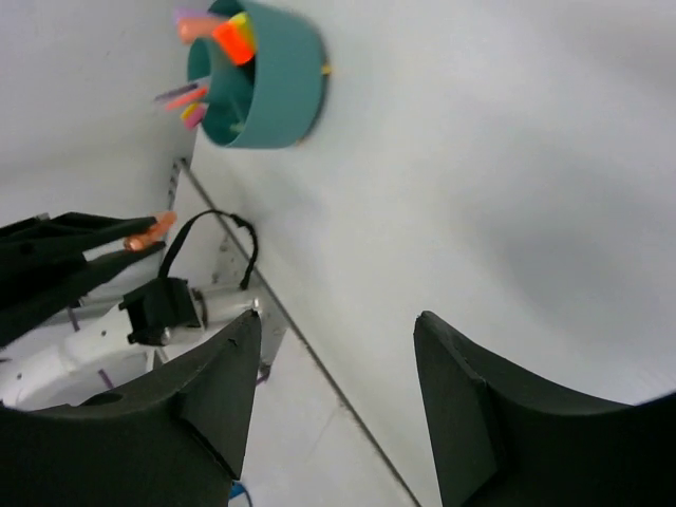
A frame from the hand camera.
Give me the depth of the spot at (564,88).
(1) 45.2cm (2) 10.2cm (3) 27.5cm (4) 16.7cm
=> 3
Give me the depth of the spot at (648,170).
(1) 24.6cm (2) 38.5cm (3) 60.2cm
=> 1
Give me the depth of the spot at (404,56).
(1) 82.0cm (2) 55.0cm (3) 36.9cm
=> 3
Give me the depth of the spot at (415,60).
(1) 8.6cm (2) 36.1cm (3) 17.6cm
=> 2
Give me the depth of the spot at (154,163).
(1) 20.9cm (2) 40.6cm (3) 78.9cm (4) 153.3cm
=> 3
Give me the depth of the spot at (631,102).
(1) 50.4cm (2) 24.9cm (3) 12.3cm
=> 2
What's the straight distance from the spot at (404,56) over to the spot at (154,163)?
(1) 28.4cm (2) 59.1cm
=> 2
